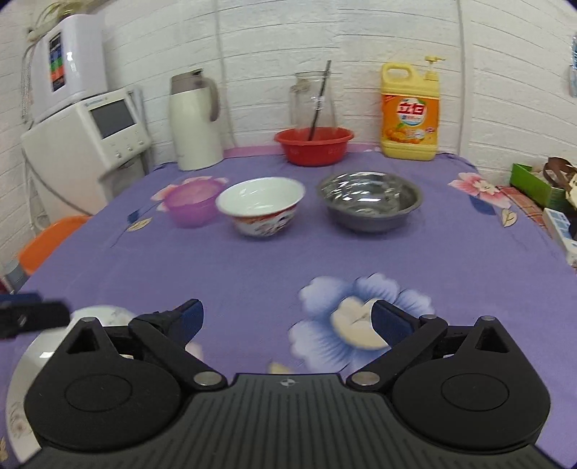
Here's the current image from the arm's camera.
The surface at <485, 244> sits 11 inches from the camera.
The camera is separated from the surface at <108, 101> by 22 inches.
The distance between the lens and the surface at <404, 329> is 4 inches.
The distance from the camera to the surface at <137, 28> is 21 inches.
Checking the surface at <343, 314> against the surface at <330, 261>, the farther from the camera turns out to be the surface at <330, 261>.
The estimated depth of the surface at <62, 175> from the camera is 23 inches.
As the crow flies, the surface at <485, 244> to the surface at <62, 175> is 40 inches.
